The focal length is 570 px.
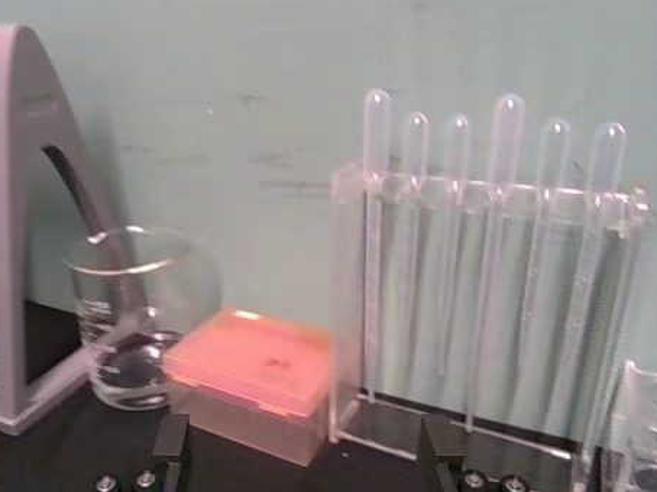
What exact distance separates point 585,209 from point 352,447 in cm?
21.1

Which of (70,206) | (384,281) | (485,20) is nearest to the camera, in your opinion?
(485,20)

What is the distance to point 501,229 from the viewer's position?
1.167 ft

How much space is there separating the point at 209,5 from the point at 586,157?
0.26 metres

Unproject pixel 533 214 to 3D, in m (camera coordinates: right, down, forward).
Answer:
(0.117, -0.018, 0.340)

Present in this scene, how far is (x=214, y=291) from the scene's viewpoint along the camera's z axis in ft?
1.57

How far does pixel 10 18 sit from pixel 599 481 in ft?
1.85

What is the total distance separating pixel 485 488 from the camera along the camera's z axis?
0.14 meters

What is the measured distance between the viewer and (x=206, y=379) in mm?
381

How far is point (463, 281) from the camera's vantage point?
0.38m

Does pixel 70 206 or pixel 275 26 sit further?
pixel 70 206

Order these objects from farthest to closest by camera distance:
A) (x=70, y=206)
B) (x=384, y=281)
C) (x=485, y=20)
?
(x=70, y=206) > (x=384, y=281) > (x=485, y=20)

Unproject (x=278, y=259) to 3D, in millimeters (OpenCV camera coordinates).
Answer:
(-39, 11, 443)

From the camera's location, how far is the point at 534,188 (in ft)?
1.07

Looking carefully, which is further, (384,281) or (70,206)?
(70,206)

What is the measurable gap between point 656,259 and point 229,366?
0.880 ft

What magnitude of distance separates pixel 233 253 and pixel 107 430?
16.3 cm

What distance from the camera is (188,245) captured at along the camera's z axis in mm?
413

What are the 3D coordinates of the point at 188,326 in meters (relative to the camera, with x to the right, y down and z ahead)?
(-0.106, 0.061, 0.424)

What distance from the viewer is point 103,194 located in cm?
44.3

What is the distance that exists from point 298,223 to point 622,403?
0.24 m

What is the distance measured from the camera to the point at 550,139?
0.33 metres

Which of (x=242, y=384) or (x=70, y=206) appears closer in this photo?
(x=242, y=384)
